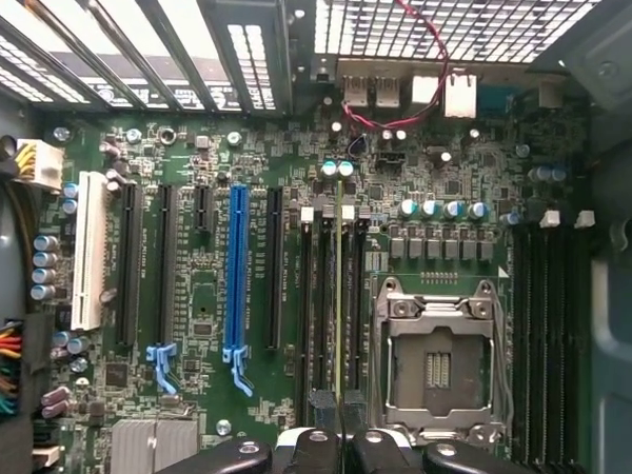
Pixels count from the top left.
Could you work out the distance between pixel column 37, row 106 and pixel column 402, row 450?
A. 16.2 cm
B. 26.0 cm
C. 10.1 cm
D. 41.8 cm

B.

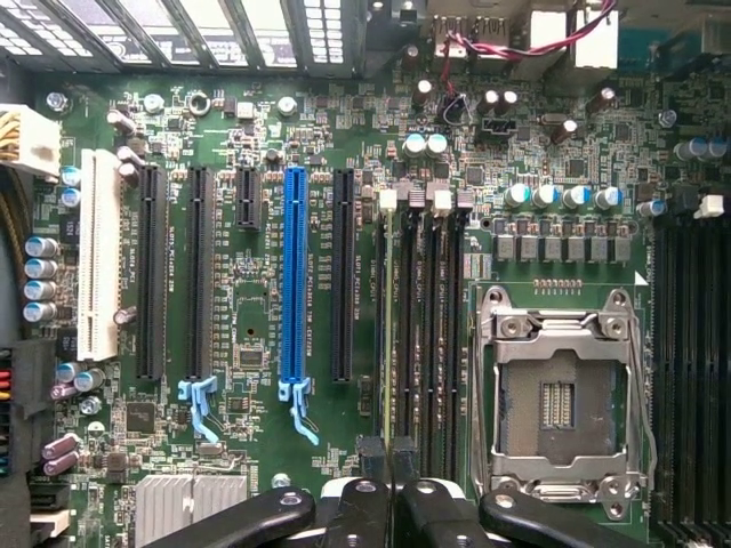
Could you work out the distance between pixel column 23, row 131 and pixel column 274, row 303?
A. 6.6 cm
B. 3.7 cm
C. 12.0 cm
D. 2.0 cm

C.

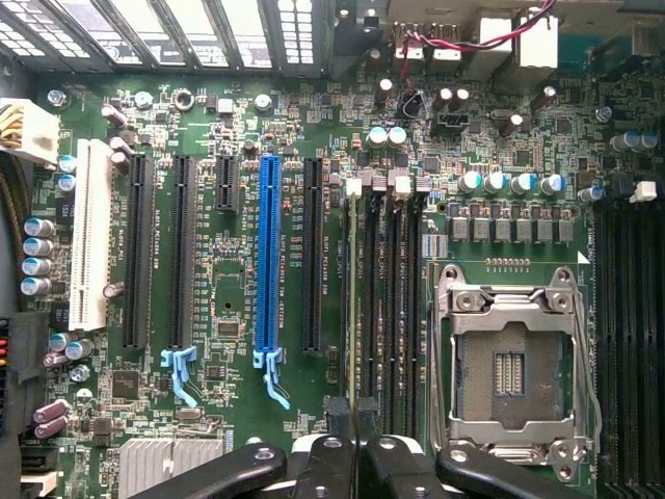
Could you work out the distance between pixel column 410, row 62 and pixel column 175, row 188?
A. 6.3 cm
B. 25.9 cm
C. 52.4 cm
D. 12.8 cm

D.

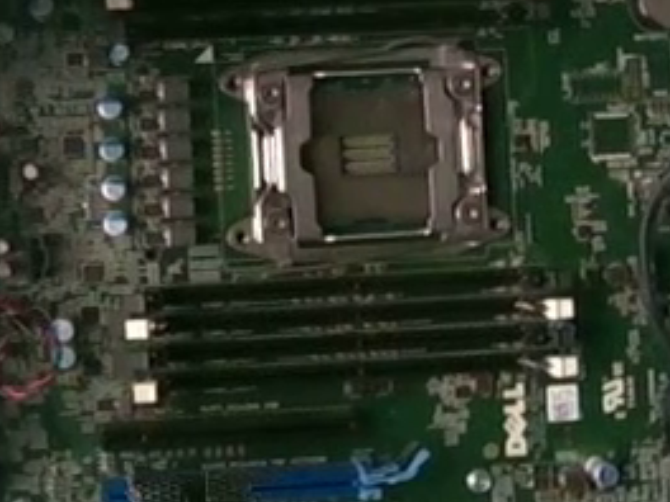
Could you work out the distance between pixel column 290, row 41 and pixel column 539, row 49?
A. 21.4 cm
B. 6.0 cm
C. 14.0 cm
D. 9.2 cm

D.

